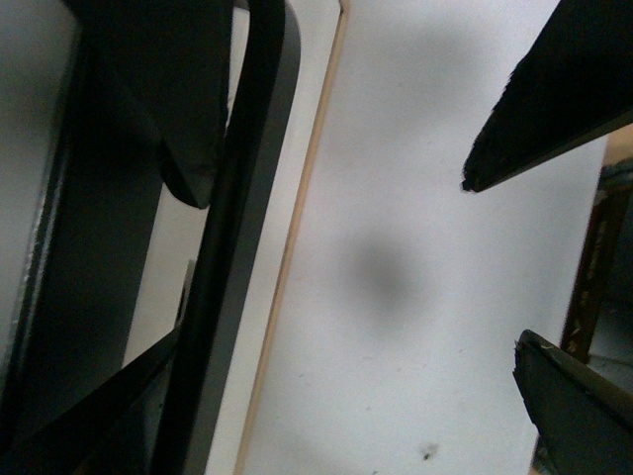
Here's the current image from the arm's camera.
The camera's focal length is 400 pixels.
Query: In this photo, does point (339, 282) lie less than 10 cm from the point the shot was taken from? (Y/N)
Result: N
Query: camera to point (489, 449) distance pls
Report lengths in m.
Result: Depth: 0.205 m.
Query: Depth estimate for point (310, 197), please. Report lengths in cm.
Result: Approximately 23.2 cm.
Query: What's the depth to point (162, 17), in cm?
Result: 4.7 cm or so.
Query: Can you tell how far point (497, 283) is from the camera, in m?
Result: 0.206 m or so.
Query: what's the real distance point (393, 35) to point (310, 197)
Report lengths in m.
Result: About 0.103 m, straight-line.
